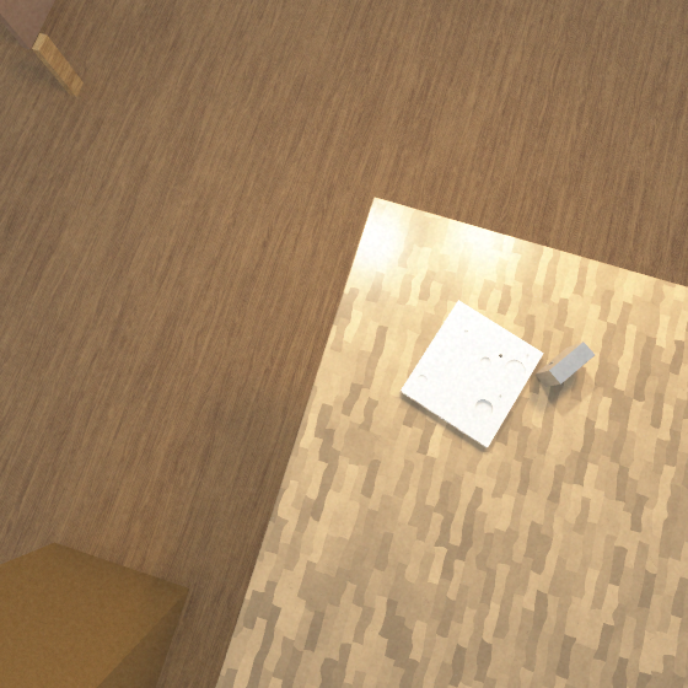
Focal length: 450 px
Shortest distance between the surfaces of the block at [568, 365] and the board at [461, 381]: 10 mm
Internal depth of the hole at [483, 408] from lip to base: 8 mm
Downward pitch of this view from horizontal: 80 degrees
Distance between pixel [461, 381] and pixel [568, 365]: 184 mm
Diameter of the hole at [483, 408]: 34 mm
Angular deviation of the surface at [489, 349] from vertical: 90 degrees
